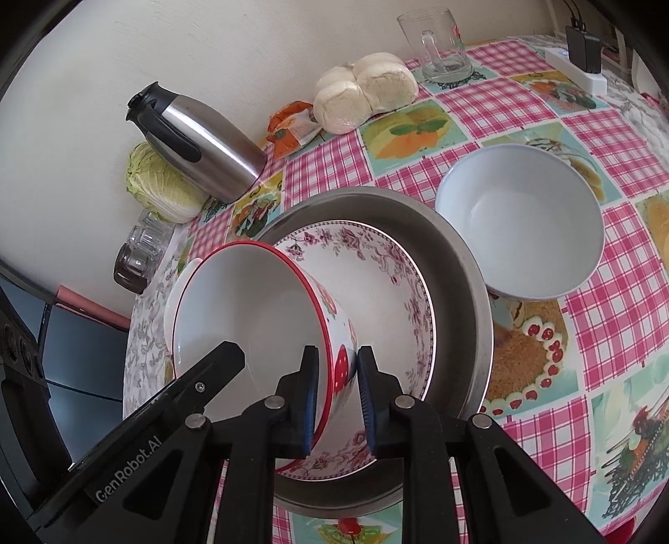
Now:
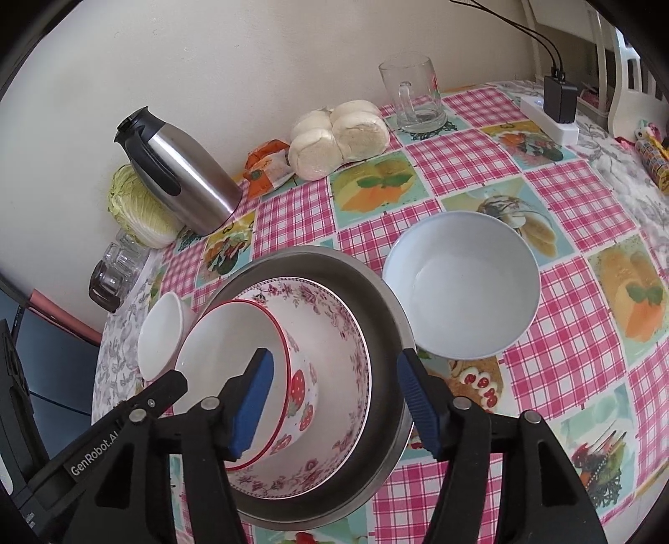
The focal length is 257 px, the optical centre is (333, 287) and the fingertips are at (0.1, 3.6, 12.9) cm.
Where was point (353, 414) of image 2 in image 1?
[412, 372]
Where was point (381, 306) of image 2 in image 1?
[438, 241]
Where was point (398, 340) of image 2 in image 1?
[463, 277]
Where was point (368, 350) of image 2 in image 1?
[429, 290]
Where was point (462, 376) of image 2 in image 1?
[525, 327]
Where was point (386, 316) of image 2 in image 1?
[446, 251]
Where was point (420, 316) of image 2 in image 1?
[480, 254]
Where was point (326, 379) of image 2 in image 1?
[376, 335]
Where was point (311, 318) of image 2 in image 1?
[355, 265]
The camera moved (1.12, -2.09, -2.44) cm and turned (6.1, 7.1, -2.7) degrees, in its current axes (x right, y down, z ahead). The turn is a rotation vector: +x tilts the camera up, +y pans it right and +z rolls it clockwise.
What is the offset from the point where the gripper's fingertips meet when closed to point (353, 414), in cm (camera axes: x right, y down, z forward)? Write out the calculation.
In image 1: (412, 372)
Lens distortion: too large to triangulate
Estimated depth ≈ 15.2 cm
Right of the camera ≈ 1.3 cm
Down from the camera ≈ 8.2 cm
From the fingertips = (right, down, depth) - fingertips = (1.3, 8.2, 15.2) - (0.1, 3.6, 12.9) = (1.2, 4.6, 2.3) cm
Between the fingers? no
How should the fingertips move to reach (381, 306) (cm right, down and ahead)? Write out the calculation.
In image 1: (438, 241)
Lens distortion: too large to triangulate
Estimated depth ≈ 16.4 cm
Right of the camera = (x - centre x) · depth / focal length = (381 - 333) · 16.4 / 257 = 3.1 cm
Down from the camera = (y - centre y) · depth / focal length = (306 - 287) · 16.4 / 257 = 1.2 cm
From the fingertips = (right, down, depth) - fingertips = (3.1, 1.2, 16.4) - (0.1, 3.6, 12.9) = (3.0, -2.4, 3.5) cm
Between the fingers? no
